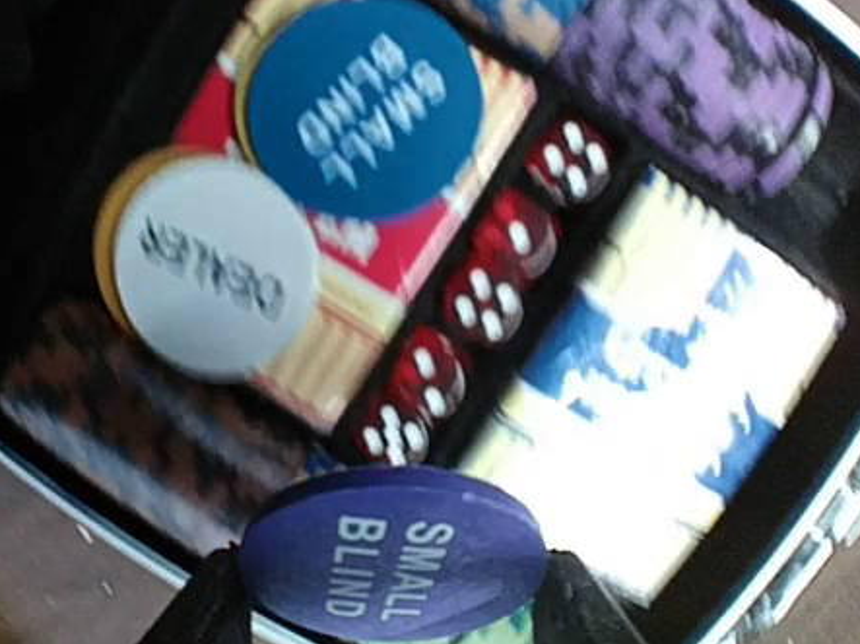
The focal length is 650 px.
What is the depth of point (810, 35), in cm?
12.5
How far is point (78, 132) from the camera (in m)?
0.13
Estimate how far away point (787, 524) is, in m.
0.13
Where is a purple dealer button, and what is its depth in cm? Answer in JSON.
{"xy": [362, 553], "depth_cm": 7.6}
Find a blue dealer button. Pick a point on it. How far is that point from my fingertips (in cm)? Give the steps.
Where the fingertips would meet: pixel (392, 586), depth ≈ 9.3 cm
Blue dealer button: pixel (365, 103), depth ≈ 13.0 cm
Forward = object depth - fingertip depth = 13.0 - 9.3 = 3.7 cm
Right of the fingertips ≈ -0.5 cm
Down from the fingertips ≈ -8.2 cm
Distance = √(forward² + right² + down²) = √(3.7² + (-0.5)² + (-8.2)²) = 9.0 cm
